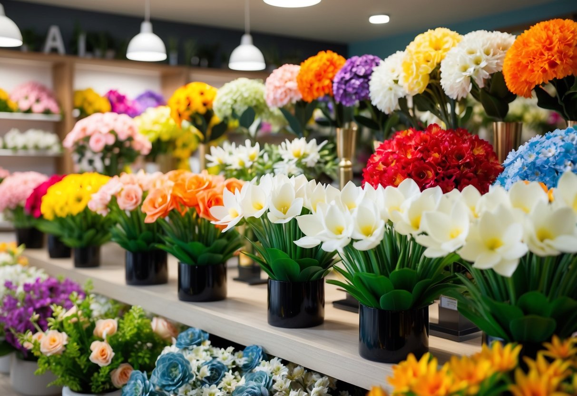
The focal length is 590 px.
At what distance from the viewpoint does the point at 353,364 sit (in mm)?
1026

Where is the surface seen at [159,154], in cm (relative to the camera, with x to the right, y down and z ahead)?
(-63, -21, 287)

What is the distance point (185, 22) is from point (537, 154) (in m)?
6.22

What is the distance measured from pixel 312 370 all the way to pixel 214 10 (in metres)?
5.39

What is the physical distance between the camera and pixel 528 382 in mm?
659

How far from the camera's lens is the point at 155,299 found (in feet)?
5.41

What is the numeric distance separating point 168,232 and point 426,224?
0.95 metres

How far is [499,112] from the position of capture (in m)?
1.40

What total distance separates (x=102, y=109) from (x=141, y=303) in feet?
13.1

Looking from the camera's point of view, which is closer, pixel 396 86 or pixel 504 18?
pixel 396 86

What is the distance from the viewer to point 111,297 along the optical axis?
1890 millimetres

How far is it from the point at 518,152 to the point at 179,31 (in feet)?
20.1

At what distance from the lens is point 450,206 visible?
31.4 inches

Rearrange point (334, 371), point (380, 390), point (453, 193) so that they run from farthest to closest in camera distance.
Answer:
point (334, 371) > point (453, 193) > point (380, 390)

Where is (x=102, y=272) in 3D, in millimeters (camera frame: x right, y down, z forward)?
(-655, 265, 2070)

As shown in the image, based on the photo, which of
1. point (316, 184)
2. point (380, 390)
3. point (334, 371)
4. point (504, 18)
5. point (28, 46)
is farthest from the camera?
point (504, 18)

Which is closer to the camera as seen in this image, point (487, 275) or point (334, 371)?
point (487, 275)

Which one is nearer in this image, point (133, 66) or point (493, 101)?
point (493, 101)

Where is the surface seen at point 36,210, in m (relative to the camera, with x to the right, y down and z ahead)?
(-1.07, 0.05, 2.48)

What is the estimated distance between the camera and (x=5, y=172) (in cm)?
311

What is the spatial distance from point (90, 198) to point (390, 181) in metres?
1.34

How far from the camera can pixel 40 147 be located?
512cm

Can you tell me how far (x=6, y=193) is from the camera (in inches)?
103
